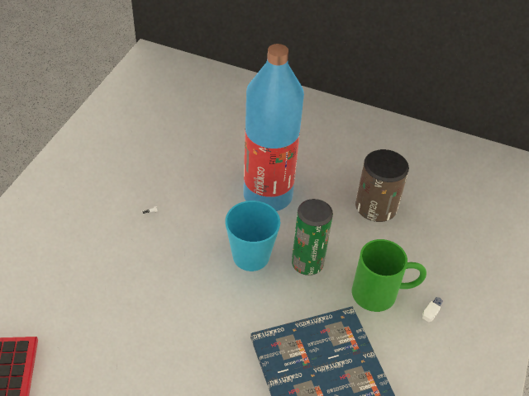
Less than 70 cm from the camera: is that where the mug near (383, 263) is? Answer: nope
Taking depth into account, what's the distance between the mug near (383, 263) and the spot at pixel (264, 212)? Answer: Roughly 20.4 cm in a straight line.
what depth is the spot at pixel (495, 4) at Answer: Depth: 117.9 cm.
What distance separates the can near (381, 185) from the camera? Answer: Approximately 115.6 cm.
Please compute the straight-line distance between the can near (381, 185) and the cup near (252, 228). Answer: It comes to 22.1 cm.
closest to cam between the spot at pixel (86, 116) and the spot at pixel (293, 333)? Answer: It's the spot at pixel (293, 333).
